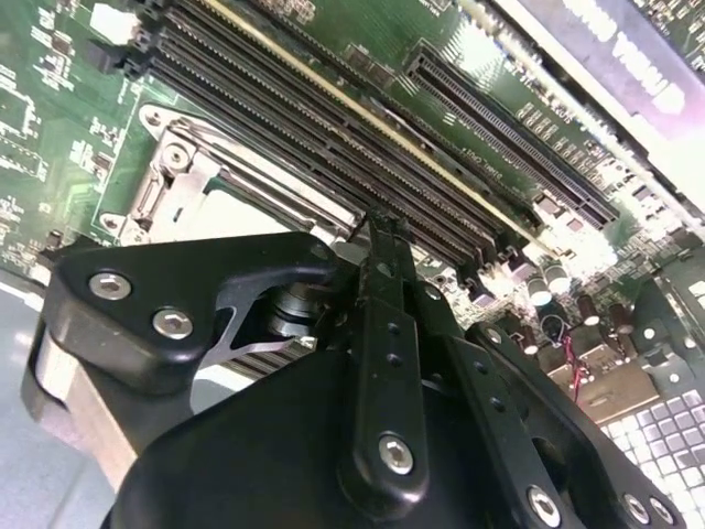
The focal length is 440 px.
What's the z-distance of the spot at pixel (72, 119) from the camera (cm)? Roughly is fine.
about 15 cm
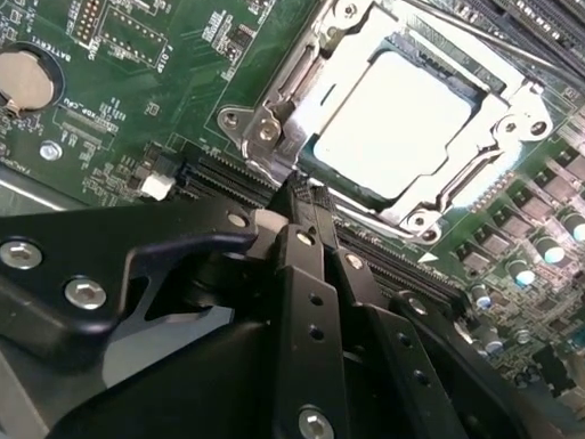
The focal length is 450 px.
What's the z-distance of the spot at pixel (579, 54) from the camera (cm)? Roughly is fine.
about 15 cm
